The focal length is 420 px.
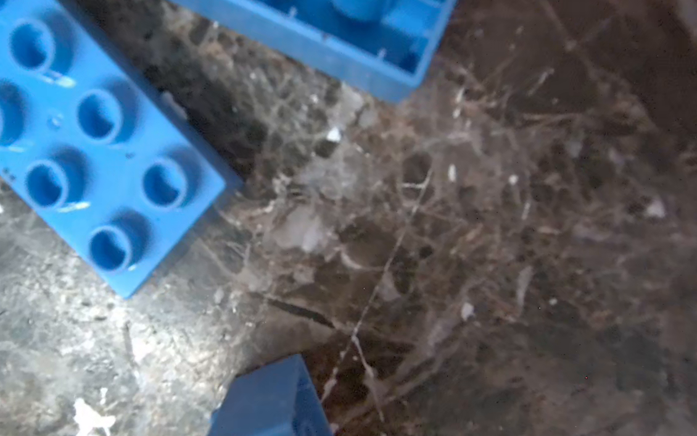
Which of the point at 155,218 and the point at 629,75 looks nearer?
the point at 155,218

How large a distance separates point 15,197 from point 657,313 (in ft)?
0.511

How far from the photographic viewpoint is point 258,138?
0.096 meters

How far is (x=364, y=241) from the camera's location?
9.9cm

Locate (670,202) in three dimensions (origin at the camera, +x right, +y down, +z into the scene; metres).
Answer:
(0.069, -0.002, 0.103)

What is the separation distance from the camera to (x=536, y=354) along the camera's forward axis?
0.342ft

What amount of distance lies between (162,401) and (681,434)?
12.9cm

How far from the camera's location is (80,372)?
0.097m

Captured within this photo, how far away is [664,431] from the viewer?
108 mm

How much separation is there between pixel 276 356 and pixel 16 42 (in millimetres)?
82

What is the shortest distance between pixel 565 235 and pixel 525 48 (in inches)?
1.55

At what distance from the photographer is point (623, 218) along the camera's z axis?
10.3 cm

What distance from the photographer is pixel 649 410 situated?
0.351 ft

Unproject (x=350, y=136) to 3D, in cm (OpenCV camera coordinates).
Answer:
(0.0, -1.7, 9.7)

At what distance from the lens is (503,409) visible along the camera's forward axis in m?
0.105

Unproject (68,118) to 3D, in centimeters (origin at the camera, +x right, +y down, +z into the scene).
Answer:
(-5.6, -1.8, 7.7)

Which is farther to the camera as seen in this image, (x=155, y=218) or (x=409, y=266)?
(x=409, y=266)

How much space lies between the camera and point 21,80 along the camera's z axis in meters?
0.076

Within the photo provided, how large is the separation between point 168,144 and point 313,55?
32mm

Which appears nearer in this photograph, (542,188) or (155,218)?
(155,218)
